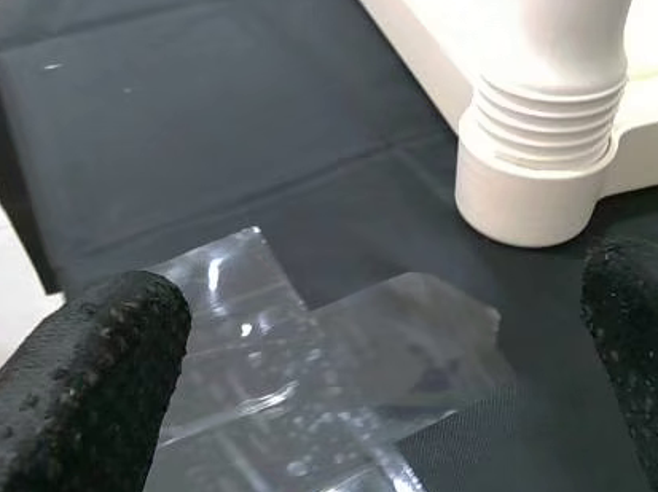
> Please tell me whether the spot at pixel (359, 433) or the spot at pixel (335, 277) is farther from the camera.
The spot at pixel (335, 277)
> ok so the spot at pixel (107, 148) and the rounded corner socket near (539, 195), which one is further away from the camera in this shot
The spot at pixel (107, 148)
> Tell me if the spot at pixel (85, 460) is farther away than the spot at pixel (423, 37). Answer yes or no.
No
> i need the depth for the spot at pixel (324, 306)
About 24.6 centimeters
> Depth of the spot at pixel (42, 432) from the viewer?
About 6.3 centimeters
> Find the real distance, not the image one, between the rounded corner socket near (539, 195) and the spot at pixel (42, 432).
About 20.7 centimeters
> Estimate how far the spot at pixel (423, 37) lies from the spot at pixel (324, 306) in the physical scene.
About 16.2 centimeters
